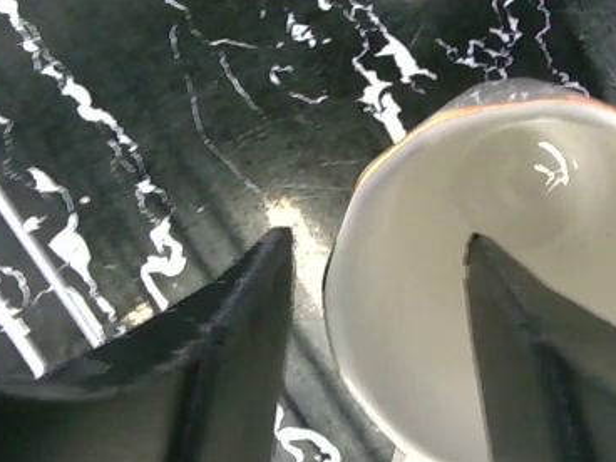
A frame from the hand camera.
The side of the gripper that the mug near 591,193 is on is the right.
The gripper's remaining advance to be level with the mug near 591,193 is 1.9 inches.
